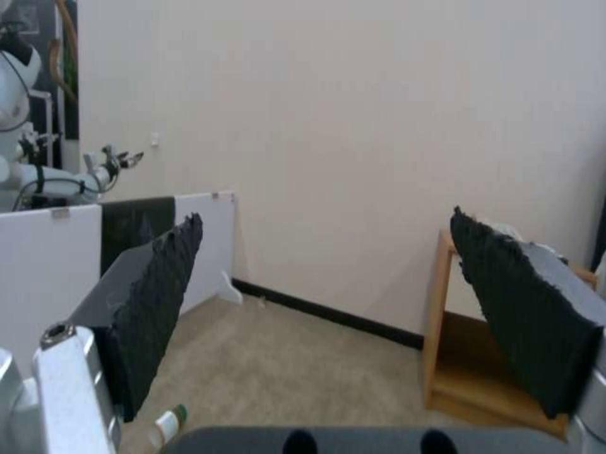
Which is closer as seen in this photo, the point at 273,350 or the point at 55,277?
the point at 55,277

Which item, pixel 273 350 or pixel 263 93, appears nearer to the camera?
pixel 273 350

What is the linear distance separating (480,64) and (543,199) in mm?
459

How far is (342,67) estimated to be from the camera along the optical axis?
136.7 cm

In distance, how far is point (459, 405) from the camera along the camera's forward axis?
41.00 inches

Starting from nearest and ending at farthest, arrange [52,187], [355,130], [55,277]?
[55,277]
[52,187]
[355,130]

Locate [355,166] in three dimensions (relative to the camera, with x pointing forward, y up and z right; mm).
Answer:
(1396, 200, 233)

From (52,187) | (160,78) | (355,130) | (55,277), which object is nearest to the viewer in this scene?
(55,277)

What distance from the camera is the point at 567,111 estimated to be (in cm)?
111.7

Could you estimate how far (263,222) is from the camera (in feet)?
5.216

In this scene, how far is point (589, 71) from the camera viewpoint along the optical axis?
42.73 inches

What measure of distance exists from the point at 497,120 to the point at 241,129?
3.746ft

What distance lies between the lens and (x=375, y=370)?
1.215m

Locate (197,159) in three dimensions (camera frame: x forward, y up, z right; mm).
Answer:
(1690, 272, -589)

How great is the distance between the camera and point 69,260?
0.869 m

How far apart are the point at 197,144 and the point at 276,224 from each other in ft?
1.851

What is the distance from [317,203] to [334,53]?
1.683ft

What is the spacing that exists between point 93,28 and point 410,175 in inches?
77.68

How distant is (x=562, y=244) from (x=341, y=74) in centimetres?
101.9

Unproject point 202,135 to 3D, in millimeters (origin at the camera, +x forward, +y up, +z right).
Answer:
(1662, 364, -548)

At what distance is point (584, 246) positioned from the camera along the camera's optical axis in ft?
3.769

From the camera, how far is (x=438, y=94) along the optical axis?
1.251m

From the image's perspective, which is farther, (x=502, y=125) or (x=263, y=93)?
(x=263, y=93)
